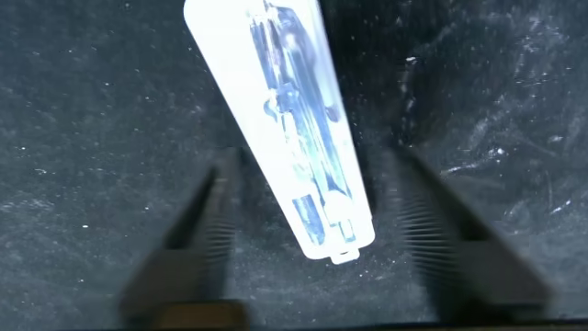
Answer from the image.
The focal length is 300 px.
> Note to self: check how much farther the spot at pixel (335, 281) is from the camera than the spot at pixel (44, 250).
0.044 m.
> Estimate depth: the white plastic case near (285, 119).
0.103 m, roughly.
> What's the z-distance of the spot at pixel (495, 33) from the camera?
Its depth is about 0.102 m.
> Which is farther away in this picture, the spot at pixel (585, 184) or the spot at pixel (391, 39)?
I'd go with the spot at pixel (585, 184).
